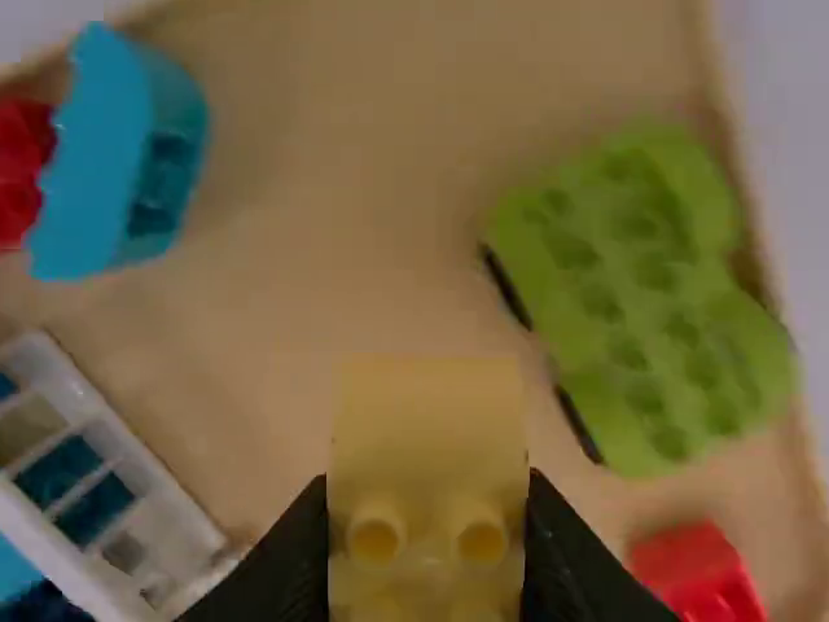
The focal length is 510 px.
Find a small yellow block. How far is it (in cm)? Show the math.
Pixel: (429, 442)
Edge pixels: (327, 488), (527, 488)
Size in the image = 527 - 327 = 200 px
Real size ≈ 3.3 cm
Distance from the camera = focal length * real size / size in the image = 510 * 3.3 / 200 = 8.4 cm
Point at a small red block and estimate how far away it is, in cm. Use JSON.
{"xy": [698, 570], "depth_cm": 16.3}
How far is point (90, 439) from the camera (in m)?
0.165
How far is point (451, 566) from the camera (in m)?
0.079
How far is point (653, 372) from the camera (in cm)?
13.9
